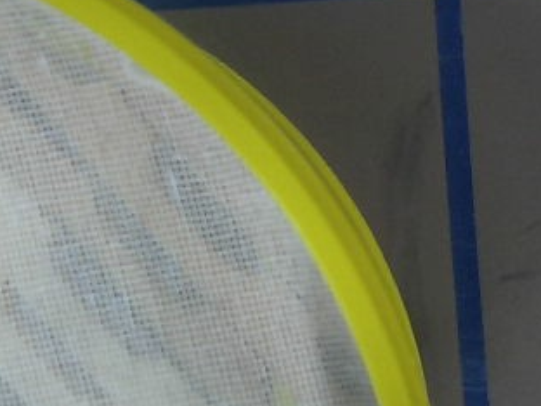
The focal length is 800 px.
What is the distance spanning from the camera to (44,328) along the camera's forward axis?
178 millimetres

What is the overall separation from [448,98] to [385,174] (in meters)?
0.04

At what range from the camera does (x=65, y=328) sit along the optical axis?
0.579 ft

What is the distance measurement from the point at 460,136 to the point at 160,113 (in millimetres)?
170

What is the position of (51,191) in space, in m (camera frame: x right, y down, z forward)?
(-0.045, -0.002, 0.171)

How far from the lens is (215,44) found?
1.034 ft

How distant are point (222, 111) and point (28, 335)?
0.266ft

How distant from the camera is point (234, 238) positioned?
164 millimetres

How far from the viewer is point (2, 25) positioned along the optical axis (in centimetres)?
16.5

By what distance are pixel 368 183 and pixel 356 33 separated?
0.06 meters

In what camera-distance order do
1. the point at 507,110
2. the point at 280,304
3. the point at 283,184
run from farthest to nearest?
the point at 507,110 > the point at 280,304 > the point at 283,184

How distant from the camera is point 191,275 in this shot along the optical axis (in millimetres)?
166

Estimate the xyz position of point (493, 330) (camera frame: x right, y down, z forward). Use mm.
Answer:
(87, 50, 305)

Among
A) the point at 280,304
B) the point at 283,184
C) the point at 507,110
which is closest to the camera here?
the point at 283,184

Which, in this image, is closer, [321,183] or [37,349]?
[321,183]

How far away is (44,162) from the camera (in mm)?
170

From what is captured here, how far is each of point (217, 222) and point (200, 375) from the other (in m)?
0.03

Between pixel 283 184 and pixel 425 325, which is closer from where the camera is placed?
pixel 283 184

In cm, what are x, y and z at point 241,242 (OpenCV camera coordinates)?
(-0.6, 0.8, 16.3)

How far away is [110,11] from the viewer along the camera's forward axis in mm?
129

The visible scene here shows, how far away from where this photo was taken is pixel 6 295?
0.586 feet

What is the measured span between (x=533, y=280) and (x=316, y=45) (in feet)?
0.41
